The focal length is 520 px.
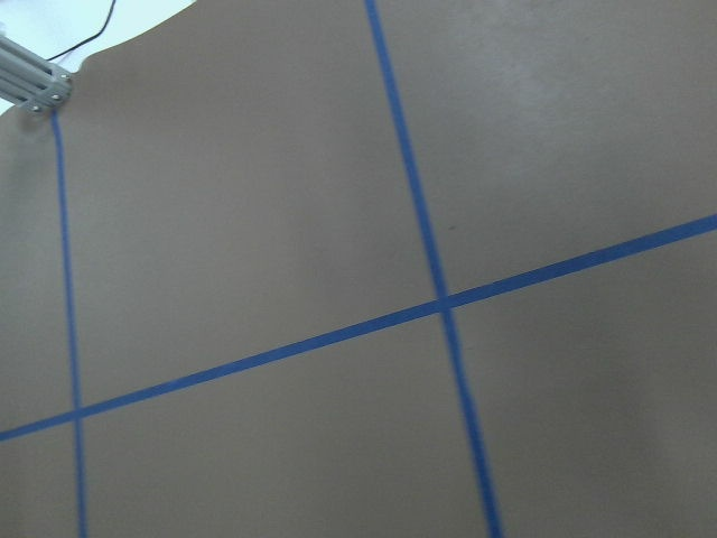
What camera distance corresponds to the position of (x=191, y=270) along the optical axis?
506mm

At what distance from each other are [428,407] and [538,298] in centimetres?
11.7

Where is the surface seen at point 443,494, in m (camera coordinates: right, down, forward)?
(0.063, 0.169, 0.383)

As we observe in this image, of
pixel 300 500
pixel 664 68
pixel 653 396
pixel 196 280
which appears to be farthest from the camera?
pixel 196 280

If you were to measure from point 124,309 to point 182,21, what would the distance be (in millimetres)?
318

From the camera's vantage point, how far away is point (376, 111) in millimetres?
456

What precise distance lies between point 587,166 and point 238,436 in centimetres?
36.3

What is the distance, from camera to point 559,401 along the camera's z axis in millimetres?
364

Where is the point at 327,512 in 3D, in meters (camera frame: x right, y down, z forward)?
(-0.025, 0.197, 0.414)

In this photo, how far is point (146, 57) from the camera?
57.8 cm

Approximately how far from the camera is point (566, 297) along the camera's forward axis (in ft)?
1.223

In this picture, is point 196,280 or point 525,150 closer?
point 525,150

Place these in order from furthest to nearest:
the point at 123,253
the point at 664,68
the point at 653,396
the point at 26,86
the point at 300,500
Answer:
the point at 26,86 → the point at 123,253 → the point at 300,500 → the point at 664,68 → the point at 653,396

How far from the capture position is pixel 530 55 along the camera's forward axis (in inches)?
16.19

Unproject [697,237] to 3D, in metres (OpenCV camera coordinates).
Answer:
(0.228, -0.020, 0.347)

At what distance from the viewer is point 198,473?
46.6cm

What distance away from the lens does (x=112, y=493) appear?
49.9 centimetres

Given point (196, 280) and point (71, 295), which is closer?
point (196, 280)

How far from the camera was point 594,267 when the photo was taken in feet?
1.210

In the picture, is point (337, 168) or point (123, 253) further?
point (123, 253)

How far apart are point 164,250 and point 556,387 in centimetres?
38.6

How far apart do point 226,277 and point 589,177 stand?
323 mm

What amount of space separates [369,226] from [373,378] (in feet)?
0.414
